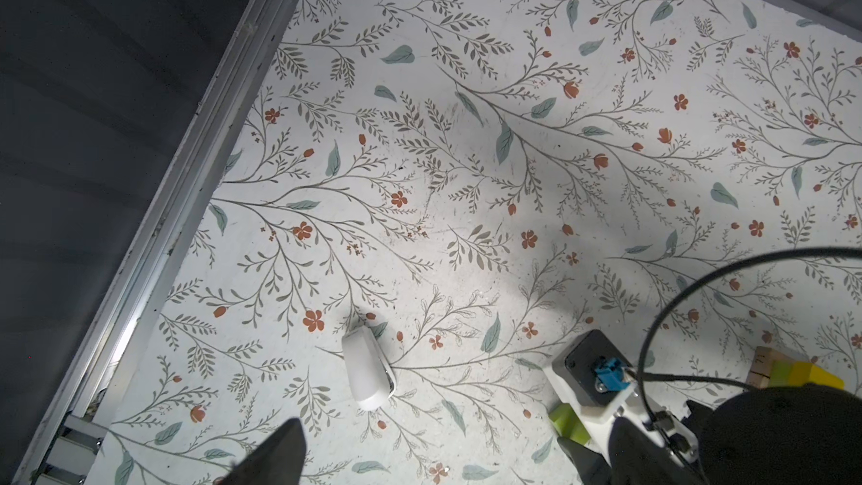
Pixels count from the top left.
- how far sideways is the started tower seen at column 791, row 375 from the tool tip
Measure in centimetres. Roughly is fine. Answer in JSON. Count left as positive.
- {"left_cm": -30}
- How much approach distance remains between the fingertips and the started tower seen at column 791, row 375, in centimetres? Roughly is fine. Answer in JSON.
- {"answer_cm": 15}
